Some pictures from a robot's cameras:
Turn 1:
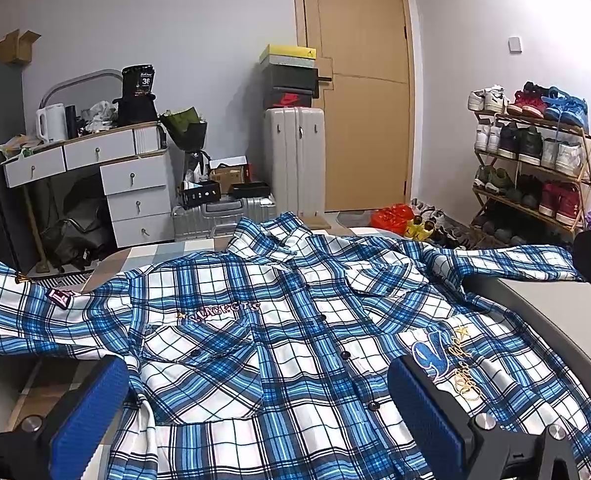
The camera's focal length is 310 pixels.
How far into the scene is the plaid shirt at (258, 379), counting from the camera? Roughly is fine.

Somewhere near 254 millimeters.

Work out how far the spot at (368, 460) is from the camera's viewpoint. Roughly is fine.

Somewhere near 178 millimeters.

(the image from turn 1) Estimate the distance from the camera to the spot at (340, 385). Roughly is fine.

The camera is 255 millimeters from the spot at (340, 385).

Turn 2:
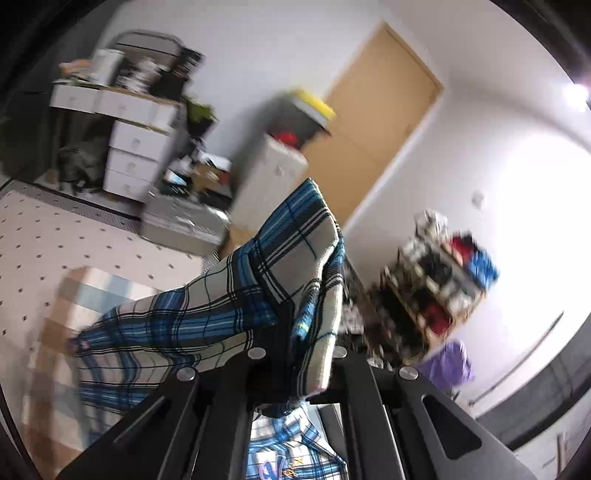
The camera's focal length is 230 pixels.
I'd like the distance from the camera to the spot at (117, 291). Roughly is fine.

I'd say 370 millimeters.

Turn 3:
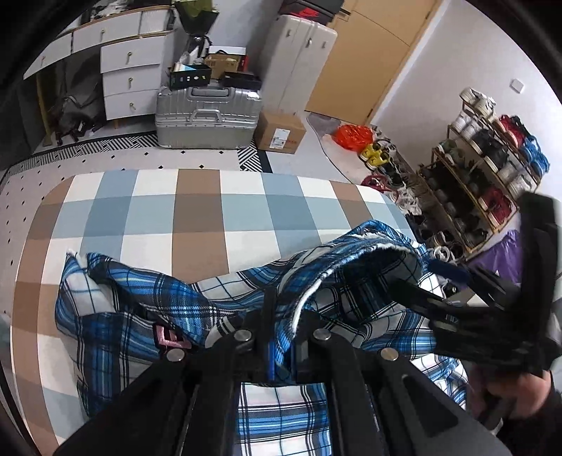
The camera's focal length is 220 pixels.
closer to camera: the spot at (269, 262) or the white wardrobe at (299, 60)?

The spot at (269, 262) is in front.

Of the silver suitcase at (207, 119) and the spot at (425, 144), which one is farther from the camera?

The more distant is the spot at (425, 144).

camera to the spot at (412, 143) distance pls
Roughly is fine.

The depth is 1394 millimeters.

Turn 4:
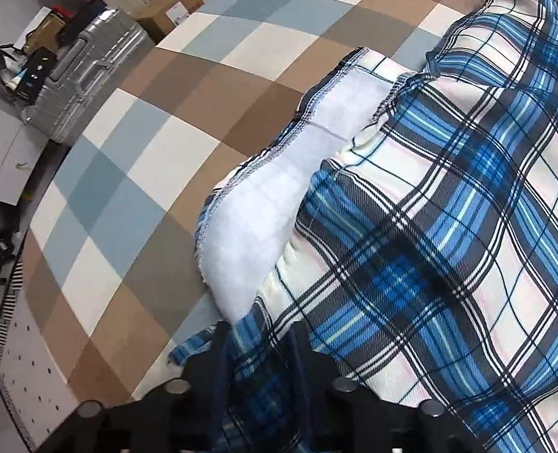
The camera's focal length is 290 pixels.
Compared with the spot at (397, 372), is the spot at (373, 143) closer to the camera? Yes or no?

no

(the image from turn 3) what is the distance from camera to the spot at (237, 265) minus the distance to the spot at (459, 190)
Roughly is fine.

My estimate is -737 millimeters.

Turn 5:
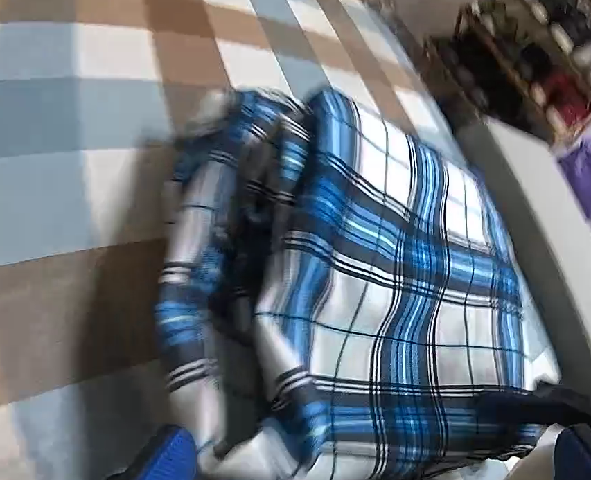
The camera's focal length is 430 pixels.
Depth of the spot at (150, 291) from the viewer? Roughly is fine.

195 millimeters.

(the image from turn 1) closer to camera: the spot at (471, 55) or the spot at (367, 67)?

The spot at (471, 55), I think.

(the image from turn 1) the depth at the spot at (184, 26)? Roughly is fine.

Somewhere near 1393 millimeters.

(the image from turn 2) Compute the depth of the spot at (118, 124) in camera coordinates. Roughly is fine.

The camera is 799 millimeters from the spot at (118, 124).

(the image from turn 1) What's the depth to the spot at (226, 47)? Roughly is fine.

1509 millimeters.

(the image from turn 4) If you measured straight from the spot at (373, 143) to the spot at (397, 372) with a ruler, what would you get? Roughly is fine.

Looks like 105 millimeters.

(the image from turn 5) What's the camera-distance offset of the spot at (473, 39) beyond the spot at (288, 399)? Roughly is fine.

Roughly 1138 millimeters.

